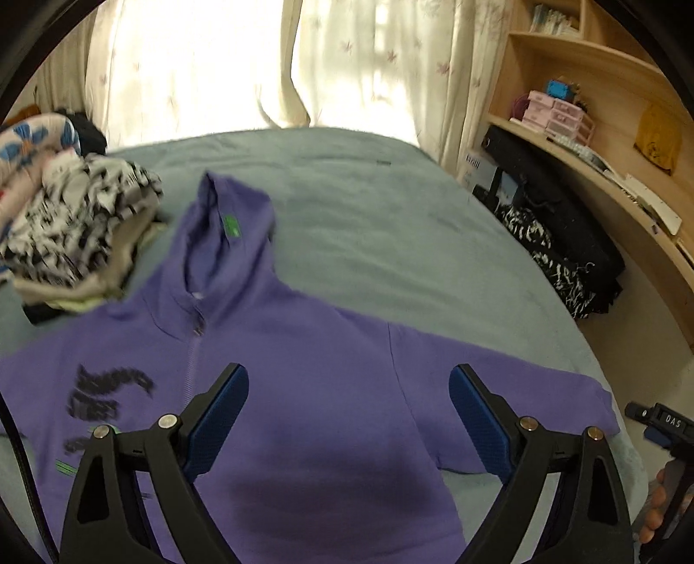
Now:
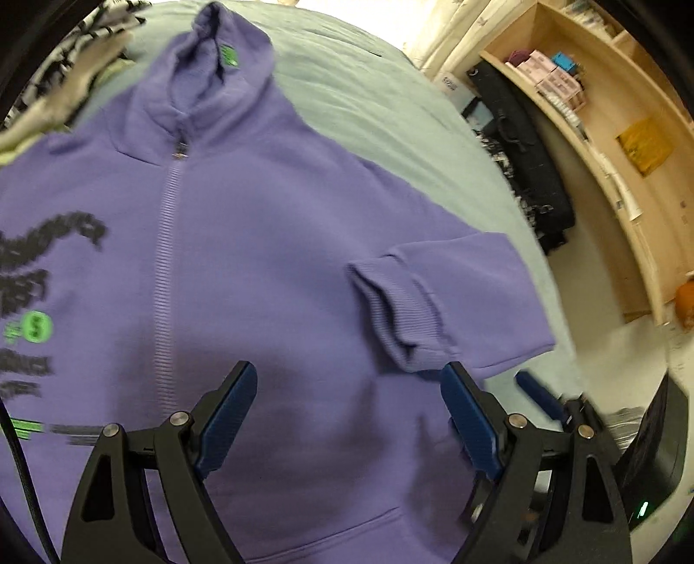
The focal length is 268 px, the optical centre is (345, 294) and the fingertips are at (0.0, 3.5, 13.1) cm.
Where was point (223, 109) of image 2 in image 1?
[221, 294]
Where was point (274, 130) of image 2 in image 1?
[263, 303]
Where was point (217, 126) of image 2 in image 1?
[219, 308]
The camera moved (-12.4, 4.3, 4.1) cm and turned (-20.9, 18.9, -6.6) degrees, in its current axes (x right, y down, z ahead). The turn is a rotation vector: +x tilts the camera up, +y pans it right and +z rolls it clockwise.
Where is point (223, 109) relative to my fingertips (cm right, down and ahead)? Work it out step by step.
Match in image 1: (221, 294)
Lens distortion: too large to triangulate
Estimated depth ≈ 17.7 cm
Right of the camera ≈ -10.8 cm
Down from the camera ≈ -16.4 cm
Offset = (right, down, depth) - fingertips = (-10.8, -16.4, 17.7) - (0.0, 3.5, 13.1) = (-10.8, -19.9, 4.6) cm
Between the fingers? no
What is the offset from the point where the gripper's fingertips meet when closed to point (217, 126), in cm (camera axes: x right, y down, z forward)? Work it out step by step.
Match in image 1: (219, 308)
Lens distortion: too large to triangulate
Estimated depth ≈ 17.8 cm
Right of the camera ≈ -11.0 cm
Down from the camera ≈ -14.5 cm
Offset = (right, down, depth) - fingertips = (-11.0, -14.5, 17.8) - (0.0, 3.5, 13.1) = (-11.0, -18.0, 4.7) cm
Between the fingers? no
